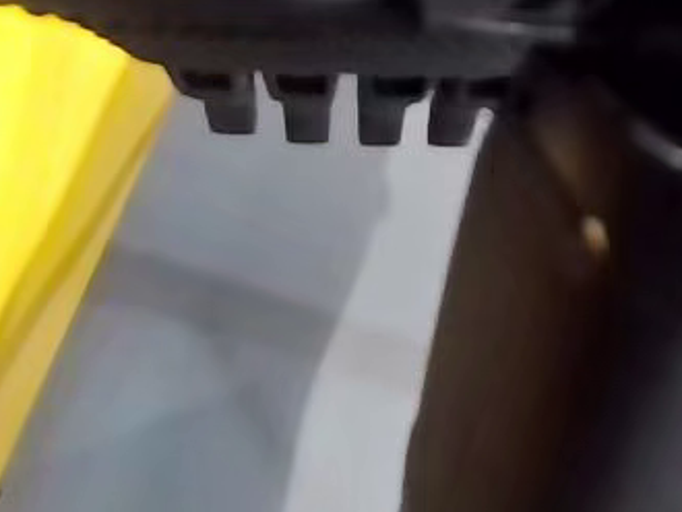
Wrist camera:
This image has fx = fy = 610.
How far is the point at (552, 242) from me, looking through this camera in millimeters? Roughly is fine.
51
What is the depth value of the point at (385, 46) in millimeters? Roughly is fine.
62
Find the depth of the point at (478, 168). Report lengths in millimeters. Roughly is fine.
64
